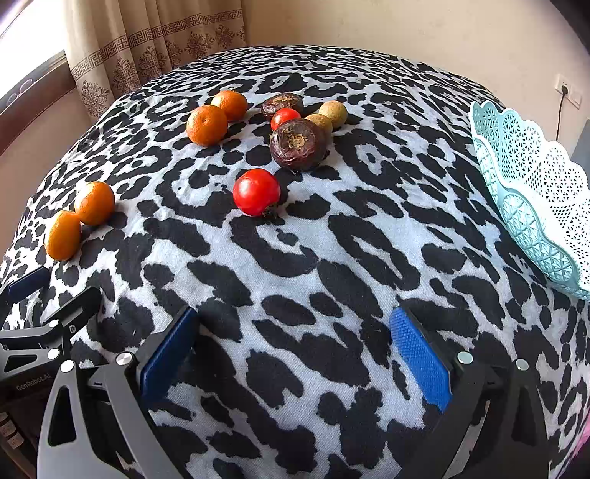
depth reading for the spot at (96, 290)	4.4 inches
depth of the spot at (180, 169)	7.1 inches
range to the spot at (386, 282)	4.6 inches
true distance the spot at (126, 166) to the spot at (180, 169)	3.3 inches
